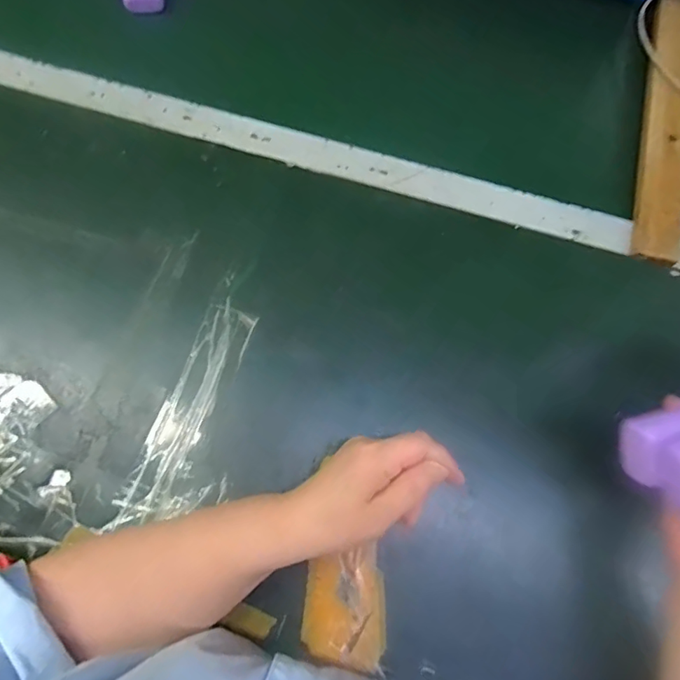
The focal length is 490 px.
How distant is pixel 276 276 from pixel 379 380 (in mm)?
134

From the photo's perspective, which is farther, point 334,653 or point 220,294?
point 220,294

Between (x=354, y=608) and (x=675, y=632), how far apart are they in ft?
0.68

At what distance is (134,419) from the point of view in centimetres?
42.2

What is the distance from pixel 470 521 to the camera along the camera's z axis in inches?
16.17

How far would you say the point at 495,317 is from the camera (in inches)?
18.20

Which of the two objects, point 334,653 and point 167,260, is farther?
point 167,260

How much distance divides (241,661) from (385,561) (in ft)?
0.43

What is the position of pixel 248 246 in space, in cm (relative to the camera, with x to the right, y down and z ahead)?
(-8.7, -9.0, 46.0)

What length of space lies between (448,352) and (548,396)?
9.3 cm

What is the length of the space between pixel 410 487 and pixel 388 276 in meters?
0.20

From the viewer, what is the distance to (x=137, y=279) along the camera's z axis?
1.504ft

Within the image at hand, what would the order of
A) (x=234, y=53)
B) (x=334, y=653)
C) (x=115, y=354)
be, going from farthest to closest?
(x=234, y=53), (x=115, y=354), (x=334, y=653)

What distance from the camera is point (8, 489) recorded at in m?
0.40

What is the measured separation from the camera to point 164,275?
1.503 ft

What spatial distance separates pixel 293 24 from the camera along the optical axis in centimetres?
58.1

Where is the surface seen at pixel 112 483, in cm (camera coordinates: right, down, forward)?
(-18.1, 11.1, 40.7)

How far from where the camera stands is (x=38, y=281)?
45.9 centimetres

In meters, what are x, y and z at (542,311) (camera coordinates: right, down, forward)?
(0.187, -0.029, 0.458)

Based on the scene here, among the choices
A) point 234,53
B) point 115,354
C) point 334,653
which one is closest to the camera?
point 334,653

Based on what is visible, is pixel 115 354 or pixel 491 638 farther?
pixel 115 354

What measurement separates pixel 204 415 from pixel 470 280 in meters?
0.27

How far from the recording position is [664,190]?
1.563 ft
